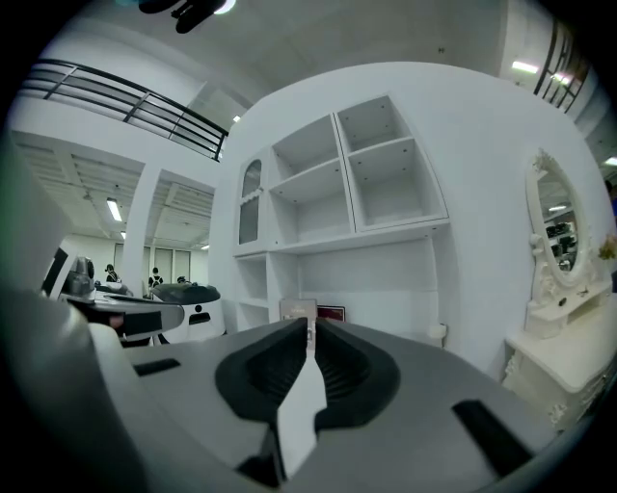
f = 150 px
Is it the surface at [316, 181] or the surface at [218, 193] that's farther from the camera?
surface at [218, 193]
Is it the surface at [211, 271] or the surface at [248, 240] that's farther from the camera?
surface at [211, 271]
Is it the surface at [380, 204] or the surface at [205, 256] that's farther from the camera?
surface at [205, 256]
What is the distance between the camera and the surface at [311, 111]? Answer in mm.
968
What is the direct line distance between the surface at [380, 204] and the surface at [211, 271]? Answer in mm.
1882
